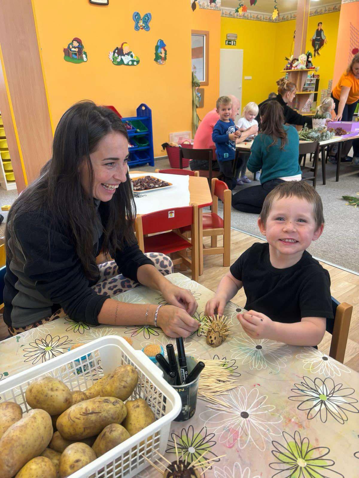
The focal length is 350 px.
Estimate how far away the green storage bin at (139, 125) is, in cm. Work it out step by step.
Edge pixels: (129, 122), (147, 131)
Actual size ≈ 38.3 cm
Apparent size = √((147 - 129)² + (131 - 122)²) = 20 px
Distance from the camera = focal length · actual size / apparent size = 350 · 38.3 / 20 = 670.2 cm
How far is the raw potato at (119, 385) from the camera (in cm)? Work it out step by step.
Edge pixels: (129, 364), (110, 397)
Actual size ≈ 7.0 cm
Apparent size = √((129 - 110)² + (397 - 364)²) = 38 px
Distance from the camera = focal length · actual size / apparent size = 350 · 7.0 / 38 = 64.5 cm
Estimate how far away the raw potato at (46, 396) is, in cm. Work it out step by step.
Edge pixels: (25, 396), (72, 396)
Actual size ≈ 8.1 cm
Apparent size = 72 - 25 = 47 px
Distance from the camera = focal length · actual size / apparent size = 350 · 8.1 / 47 = 60.3 cm
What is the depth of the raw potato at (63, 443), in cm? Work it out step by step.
Edge pixels: (50, 440), (92, 446)
Actual size ≈ 6.8 cm
Apparent size = √((92 - 50)² + (446 - 440)²) = 42 px
Distance from the camera = focal length · actual size / apparent size = 350 · 6.8 / 42 = 56.7 cm
